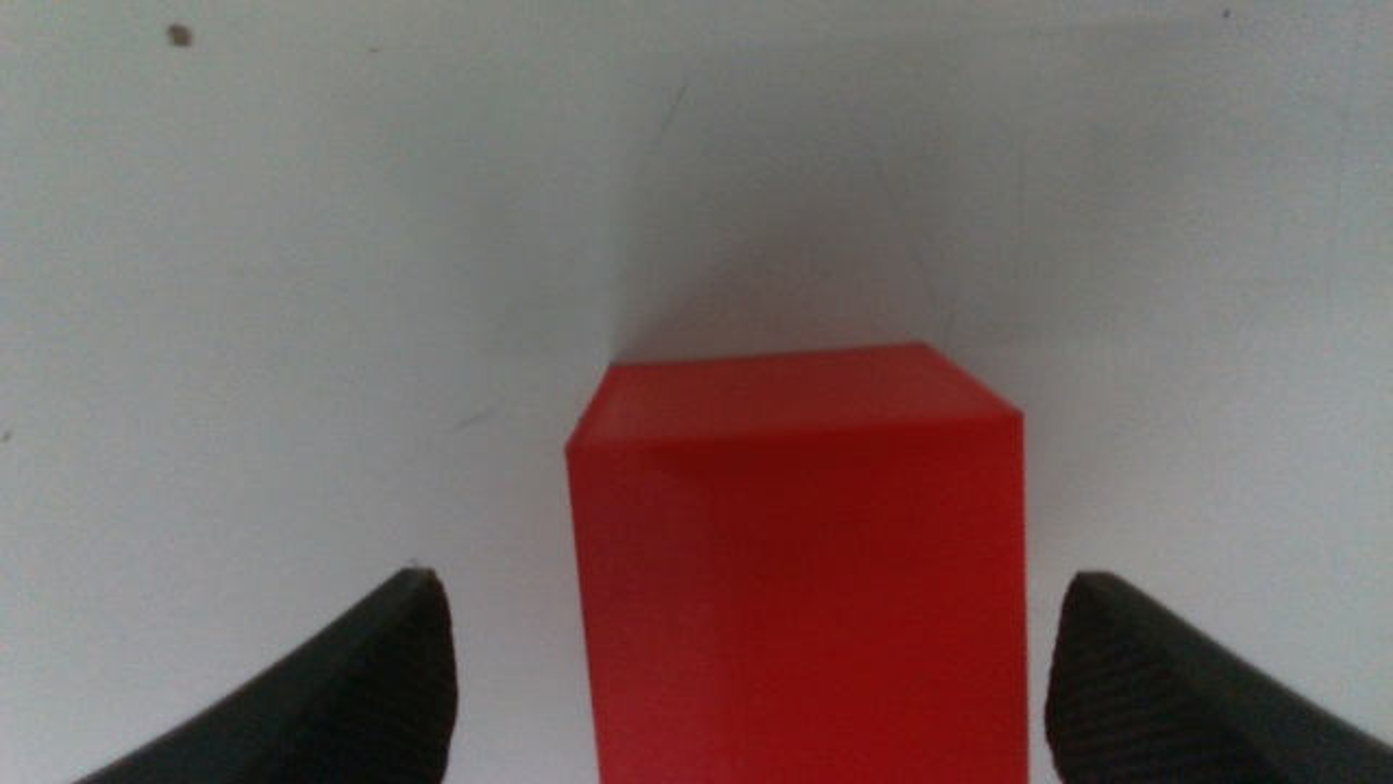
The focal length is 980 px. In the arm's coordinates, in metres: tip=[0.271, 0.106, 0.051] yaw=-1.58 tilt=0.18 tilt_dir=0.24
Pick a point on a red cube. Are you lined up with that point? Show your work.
Red cube: pixel (795, 554)
Going straight down, the gripper lands at: (751, 652)
Error right in the image ≈ 0.005 m
Error up in the image ≈ 0.013 m
Image right, in the arm's axes = (cos(yaw), sin(yaw)) = (cos(-1.58), sin(-1.58)) = (-0.009, -1.000)
Image up, in the arm's axes = (-sin(yaw), cos(yaw)) = (1.000, -0.009)
Move = error right · image right + error up · image up = 0.005 · (-0.009, -1.000) + 0.013 · (1.000, -0.009) = (0.013, -0.005) m
Target = tip + move = (0.271, 0.106) + (0.013, -0.005) = (0.284, 0.101) m
Length of the move = √(0.013² + (-0.005)²) = 0.014 m
Lined up (within 0.02 m)? 0.014 < 0.02, so yes
